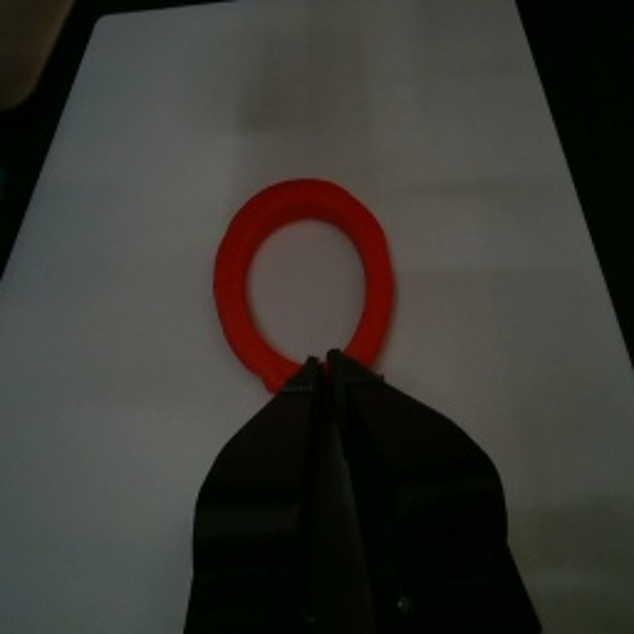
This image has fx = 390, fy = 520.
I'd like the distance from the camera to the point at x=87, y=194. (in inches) 7.1
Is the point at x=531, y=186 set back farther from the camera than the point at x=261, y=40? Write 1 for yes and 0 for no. 0
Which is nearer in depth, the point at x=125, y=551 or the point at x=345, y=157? point at x=125, y=551
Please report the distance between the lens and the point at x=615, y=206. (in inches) 6.1
